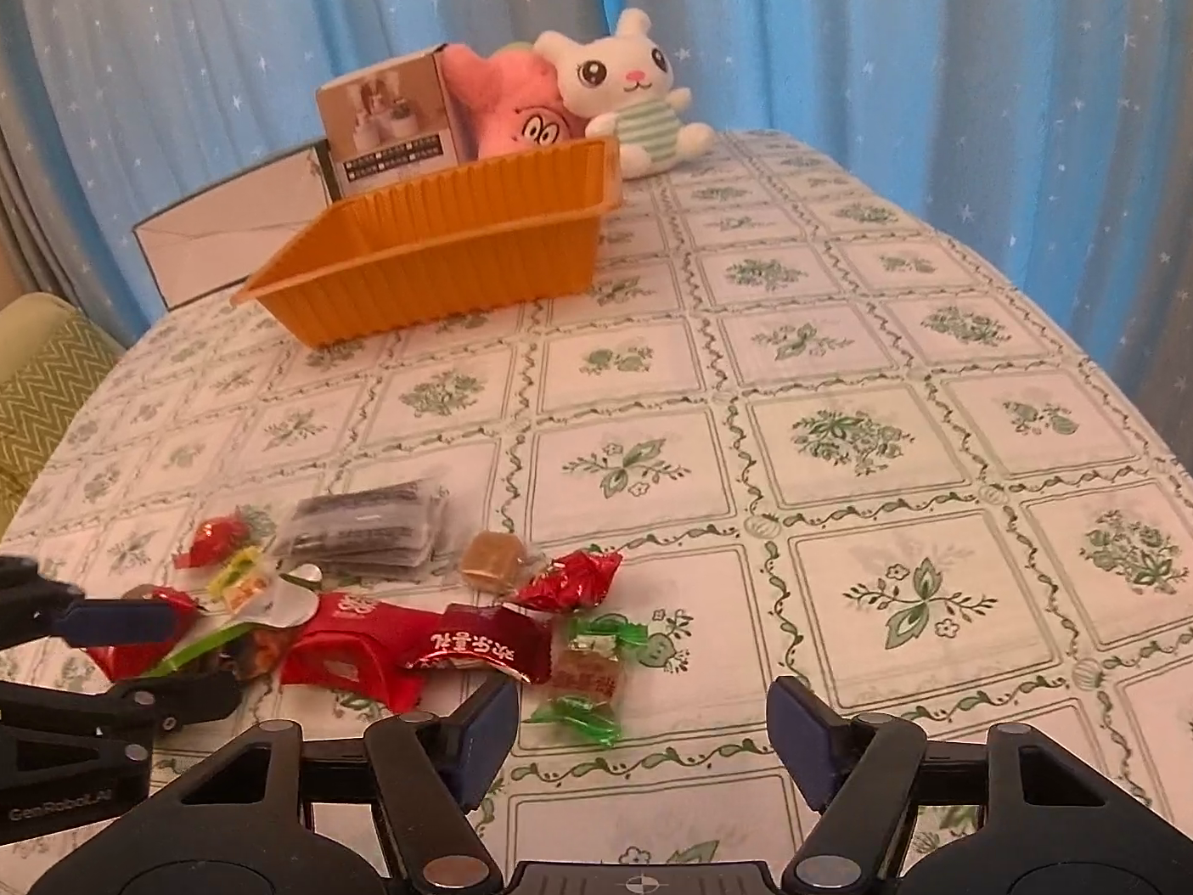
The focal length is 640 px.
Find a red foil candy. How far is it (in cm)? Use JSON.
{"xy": [571, 578], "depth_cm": 21.5}
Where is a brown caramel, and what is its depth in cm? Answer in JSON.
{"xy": [491, 557], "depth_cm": 23.8}
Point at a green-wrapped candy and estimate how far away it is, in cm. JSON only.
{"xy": [588, 680], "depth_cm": 19.4}
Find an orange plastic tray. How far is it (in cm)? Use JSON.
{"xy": [440, 264], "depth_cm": 35.9}
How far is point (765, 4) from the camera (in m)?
0.587
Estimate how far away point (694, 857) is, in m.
0.163
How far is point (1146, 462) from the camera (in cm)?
23.4
